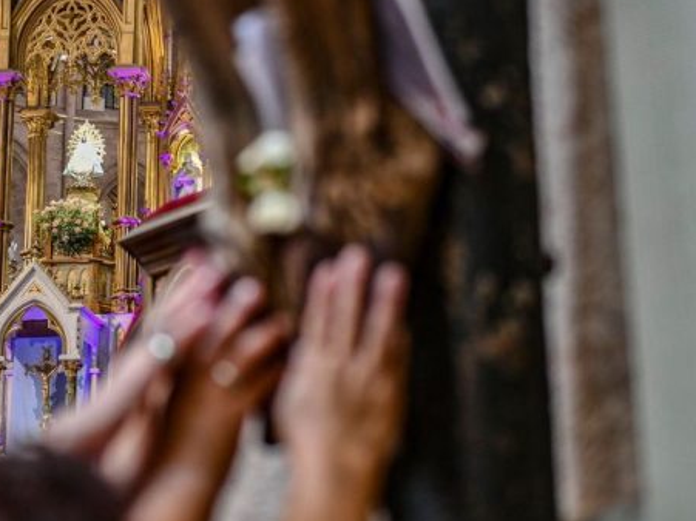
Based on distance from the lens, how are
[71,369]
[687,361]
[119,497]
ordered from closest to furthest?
1. [119,497]
2. [687,361]
3. [71,369]

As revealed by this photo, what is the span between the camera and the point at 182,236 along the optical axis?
4.39 feet

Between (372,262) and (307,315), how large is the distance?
4 centimetres

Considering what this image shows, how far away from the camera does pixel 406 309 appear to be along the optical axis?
0.60 meters

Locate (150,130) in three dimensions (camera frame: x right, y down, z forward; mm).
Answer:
(-1141, -753, 7601)

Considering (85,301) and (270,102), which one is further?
(85,301)

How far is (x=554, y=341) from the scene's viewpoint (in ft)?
2.41

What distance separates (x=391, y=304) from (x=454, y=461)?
76 mm

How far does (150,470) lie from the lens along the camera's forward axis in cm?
63

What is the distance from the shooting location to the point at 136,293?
23.3ft

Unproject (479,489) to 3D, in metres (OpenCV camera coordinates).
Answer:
(0.06, 0.10, 0.57)

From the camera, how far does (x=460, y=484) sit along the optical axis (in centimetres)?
58

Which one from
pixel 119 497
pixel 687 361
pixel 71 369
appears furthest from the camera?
pixel 71 369

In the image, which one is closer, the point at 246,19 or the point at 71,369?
the point at 246,19

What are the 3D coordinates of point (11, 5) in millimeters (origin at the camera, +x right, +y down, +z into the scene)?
(-2009, -1525, 7845)

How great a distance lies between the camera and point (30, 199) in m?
7.76

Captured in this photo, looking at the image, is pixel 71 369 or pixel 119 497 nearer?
pixel 119 497

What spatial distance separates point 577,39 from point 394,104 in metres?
0.21

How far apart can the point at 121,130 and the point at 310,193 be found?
718cm

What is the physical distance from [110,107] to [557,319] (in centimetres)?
1388

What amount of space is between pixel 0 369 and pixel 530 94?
21.9 feet

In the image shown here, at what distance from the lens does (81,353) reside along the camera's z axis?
22.4ft

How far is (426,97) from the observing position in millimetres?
583
